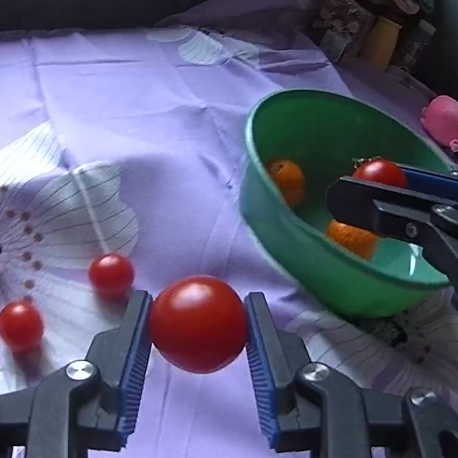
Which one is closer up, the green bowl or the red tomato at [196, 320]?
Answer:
red tomato
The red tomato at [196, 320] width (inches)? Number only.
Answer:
1.2
